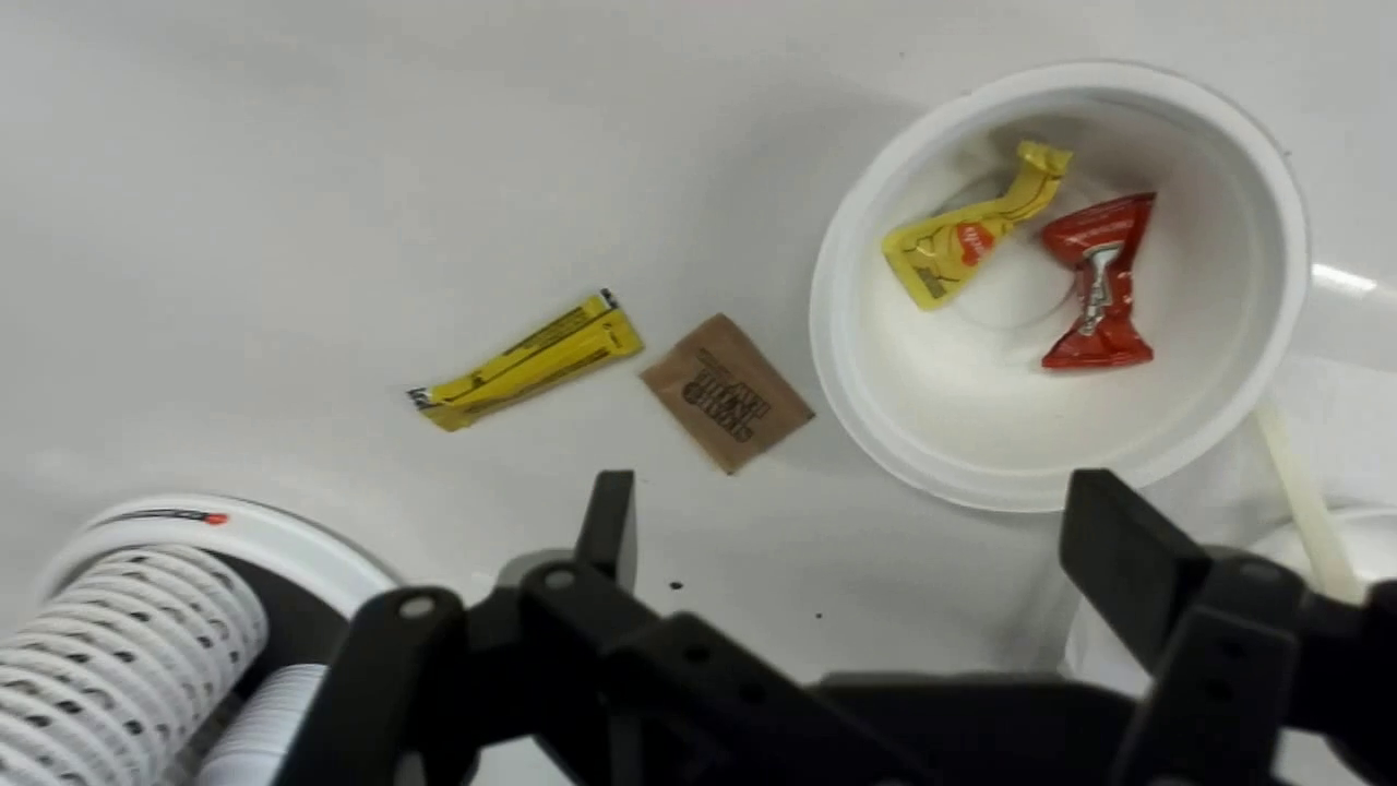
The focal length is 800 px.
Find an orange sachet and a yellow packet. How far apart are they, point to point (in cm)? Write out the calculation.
Orange sachet: pixel (730, 393), depth: about 34.2 cm
Yellow packet: pixel (960, 247), depth: about 29.0 cm
Difference across the image: about 9.7 cm
Depth difference = 34.2 - 29.0 = 5.2 cm
Total distance = sqrt(difference across the image^2 + depth difference^2) = sqrt(9.7^2 + 5.2^2) = 11.0 cm
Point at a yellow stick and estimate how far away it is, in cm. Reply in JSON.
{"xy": [529, 365], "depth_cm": 34.6}
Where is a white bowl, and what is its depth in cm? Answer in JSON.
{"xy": [983, 420], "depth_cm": 31.4}
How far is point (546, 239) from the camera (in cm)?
32.4
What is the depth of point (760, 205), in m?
0.306
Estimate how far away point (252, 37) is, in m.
0.304
